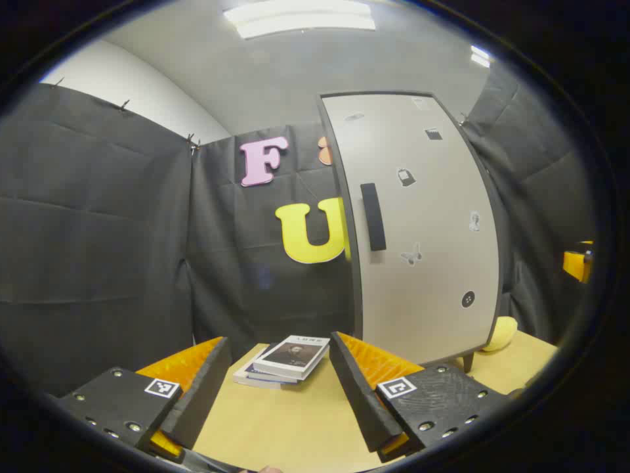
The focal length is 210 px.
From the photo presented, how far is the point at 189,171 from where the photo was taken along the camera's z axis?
1174 mm

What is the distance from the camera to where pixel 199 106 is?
6.242 ft

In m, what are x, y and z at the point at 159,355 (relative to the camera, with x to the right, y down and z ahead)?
(-0.695, 0.650, 0.622)

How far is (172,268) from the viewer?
0.891 meters

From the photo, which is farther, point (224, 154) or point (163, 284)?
point (224, 154)

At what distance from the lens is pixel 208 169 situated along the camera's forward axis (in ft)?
3.805

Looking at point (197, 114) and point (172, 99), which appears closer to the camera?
point (172, 99)

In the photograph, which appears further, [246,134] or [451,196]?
[246,134]

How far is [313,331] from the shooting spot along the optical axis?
922 millimetres

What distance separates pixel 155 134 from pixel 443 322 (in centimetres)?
165.5

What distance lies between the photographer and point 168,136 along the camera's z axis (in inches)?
38.92

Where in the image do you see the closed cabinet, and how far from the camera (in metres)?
[419, 230], 0.404 metres

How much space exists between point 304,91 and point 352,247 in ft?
8.827

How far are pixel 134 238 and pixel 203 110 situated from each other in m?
2.372

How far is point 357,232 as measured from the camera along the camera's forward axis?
438 millimetres

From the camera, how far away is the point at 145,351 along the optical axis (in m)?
0.560

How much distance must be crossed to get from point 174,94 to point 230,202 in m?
1.921

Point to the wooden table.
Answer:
(287, 427)

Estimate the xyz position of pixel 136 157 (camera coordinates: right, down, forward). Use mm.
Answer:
(-923, -499, 733)
